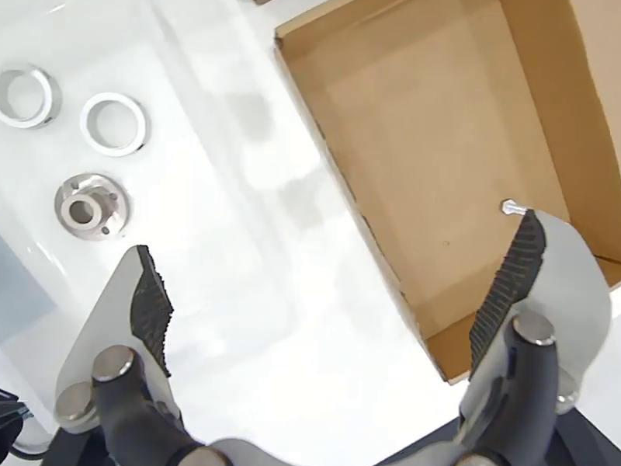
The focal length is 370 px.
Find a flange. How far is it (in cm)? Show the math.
Pixel: (93, 209)
Opposite edges: (92, 173), (92, 240)
Size in the image = 240 - 173 = 67 px
Physical size ~ 5.5 cm
Distance = focal length * physical size / size in the image = 370 * 5.5 / 67 = 30.4 cm
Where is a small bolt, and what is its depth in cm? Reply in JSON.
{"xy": [511, 209], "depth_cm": 36.0}
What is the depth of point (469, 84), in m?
0.33
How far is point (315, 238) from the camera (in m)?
0.35
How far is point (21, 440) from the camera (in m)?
1.07
